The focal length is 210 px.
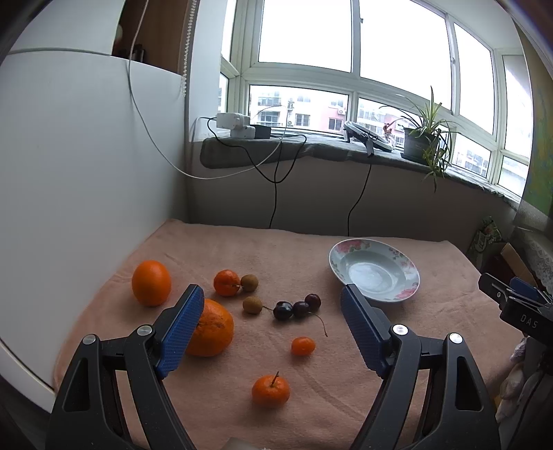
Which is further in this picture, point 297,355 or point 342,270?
point 342,270

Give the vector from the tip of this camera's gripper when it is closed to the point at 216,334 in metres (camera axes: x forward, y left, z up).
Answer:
(0.073, 0.059, -0.077)

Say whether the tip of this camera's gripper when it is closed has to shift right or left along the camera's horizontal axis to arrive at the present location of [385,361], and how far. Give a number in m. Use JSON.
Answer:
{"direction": "right", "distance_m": 0.042}

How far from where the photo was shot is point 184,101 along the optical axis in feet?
1.578

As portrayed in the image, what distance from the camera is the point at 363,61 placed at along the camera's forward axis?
96.9 cm

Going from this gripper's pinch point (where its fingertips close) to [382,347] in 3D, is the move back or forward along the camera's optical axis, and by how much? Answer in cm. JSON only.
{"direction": "back", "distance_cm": 6.6}

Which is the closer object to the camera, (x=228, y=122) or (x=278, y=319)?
(x=278, y=319)

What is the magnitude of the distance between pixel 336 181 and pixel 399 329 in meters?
0.547

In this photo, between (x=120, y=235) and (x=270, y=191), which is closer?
(x=120, y=235)

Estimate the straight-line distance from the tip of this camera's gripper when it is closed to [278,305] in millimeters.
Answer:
160

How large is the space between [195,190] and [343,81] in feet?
3.663

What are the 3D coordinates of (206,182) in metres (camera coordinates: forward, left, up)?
(0.598, 0.196, 0.141)

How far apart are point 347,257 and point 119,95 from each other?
51.9 centimetres

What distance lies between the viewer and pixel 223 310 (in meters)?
0.233

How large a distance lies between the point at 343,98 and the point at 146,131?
4.048 ft

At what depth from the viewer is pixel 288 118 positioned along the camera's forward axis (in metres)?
1.221

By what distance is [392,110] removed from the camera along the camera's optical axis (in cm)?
110.3

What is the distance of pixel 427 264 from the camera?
15.58 inches

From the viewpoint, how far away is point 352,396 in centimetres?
16.9

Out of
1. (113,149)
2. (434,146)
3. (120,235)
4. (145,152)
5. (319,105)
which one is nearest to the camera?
(113,149)

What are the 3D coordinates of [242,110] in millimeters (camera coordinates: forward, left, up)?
(1145, 185, 731)

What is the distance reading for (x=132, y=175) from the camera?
1.109 feet

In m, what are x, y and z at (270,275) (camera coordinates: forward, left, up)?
(0.361, 0.003, -0.077)

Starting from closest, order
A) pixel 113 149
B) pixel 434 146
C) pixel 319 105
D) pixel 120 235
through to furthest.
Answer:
pixel 113 149
pixel 120 235
pixel 434 146
pixel 319 105

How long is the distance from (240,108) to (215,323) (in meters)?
1.256

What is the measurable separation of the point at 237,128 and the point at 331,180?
307 millimetres

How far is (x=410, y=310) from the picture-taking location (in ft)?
0.918
